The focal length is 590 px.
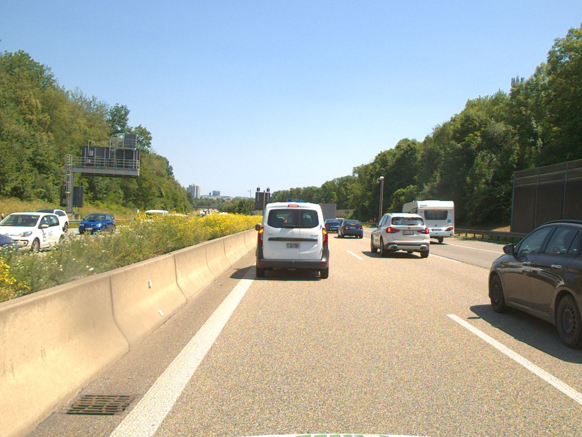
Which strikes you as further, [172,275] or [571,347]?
[172,275]

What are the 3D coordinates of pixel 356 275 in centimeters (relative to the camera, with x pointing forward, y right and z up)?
(1527, 169, -142)

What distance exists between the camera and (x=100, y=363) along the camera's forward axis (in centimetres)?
556

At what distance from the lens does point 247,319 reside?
868 centimetres

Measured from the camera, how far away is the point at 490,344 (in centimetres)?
717

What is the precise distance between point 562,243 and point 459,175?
224ft

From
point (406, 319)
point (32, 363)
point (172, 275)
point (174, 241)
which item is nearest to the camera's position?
point (32, 363)

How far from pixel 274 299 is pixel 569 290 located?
5.22 metres

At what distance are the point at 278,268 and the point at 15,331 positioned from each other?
9.40m

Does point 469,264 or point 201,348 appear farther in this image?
point 469,264

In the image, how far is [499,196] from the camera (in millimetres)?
64536

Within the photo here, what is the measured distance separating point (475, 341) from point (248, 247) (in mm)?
17234

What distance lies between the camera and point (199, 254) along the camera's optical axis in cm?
1237

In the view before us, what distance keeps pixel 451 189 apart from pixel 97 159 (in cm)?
4362

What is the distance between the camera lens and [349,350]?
6706 millimetres

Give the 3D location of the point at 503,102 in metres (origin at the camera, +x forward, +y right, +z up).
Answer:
(72.98, 26.65, 13.79)

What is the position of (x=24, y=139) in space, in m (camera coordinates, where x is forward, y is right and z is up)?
(74.01, -32.92, 9.36)

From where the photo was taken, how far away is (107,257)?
9753 mm

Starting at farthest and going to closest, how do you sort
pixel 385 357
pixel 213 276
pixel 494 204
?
pixel 494 204 → pixel 213 276 → pixel 385 357

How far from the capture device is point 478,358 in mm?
6441

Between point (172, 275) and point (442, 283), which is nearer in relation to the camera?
point (172, 275)

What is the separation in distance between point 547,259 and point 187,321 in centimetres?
503

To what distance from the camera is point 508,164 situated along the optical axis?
207ft
